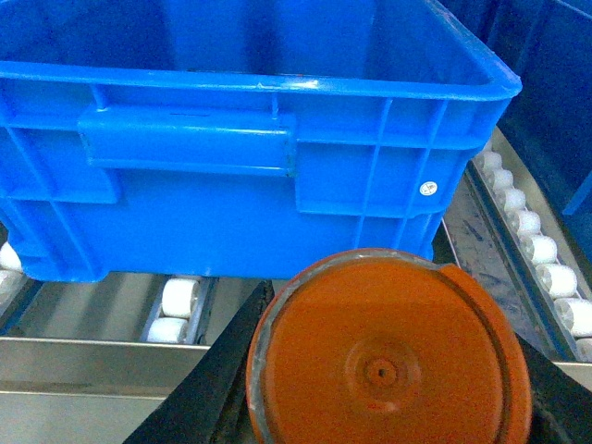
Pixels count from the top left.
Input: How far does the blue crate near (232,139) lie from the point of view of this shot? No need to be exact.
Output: about 7 inches
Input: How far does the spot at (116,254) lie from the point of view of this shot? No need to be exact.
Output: about 10 inches
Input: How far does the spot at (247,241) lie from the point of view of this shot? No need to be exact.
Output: about 9 inches
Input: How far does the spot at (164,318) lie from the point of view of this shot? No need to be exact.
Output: about 11 inches
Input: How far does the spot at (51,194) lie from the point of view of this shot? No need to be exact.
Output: about 8 inches
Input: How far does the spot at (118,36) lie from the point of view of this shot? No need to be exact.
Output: about 16 inches
